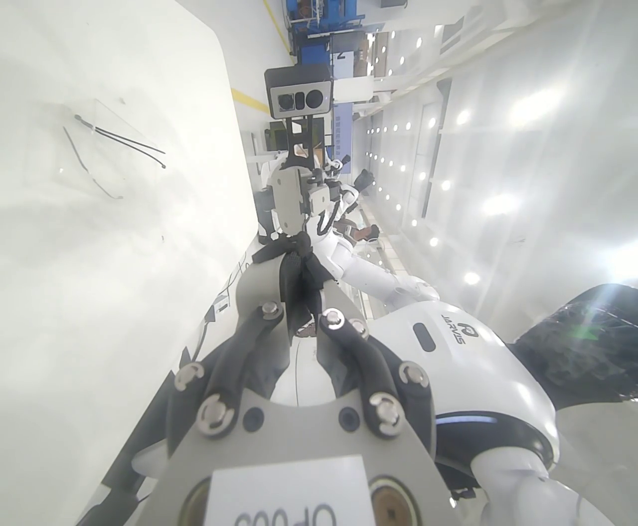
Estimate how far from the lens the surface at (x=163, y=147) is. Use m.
0.406 metres
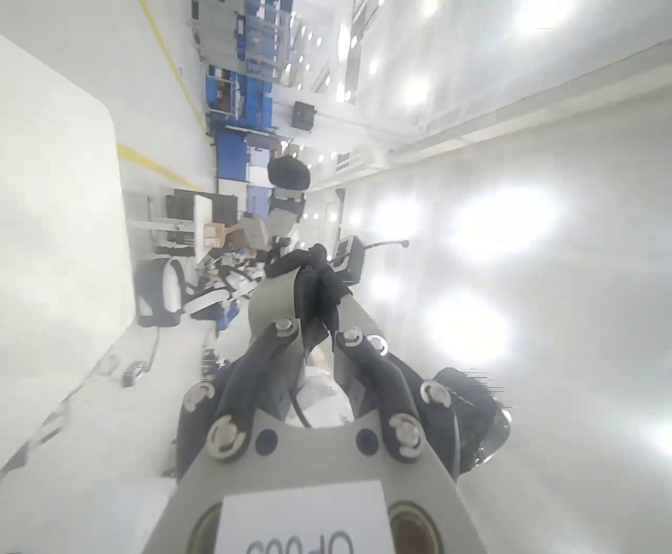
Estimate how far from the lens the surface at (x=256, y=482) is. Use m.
0.056 metres
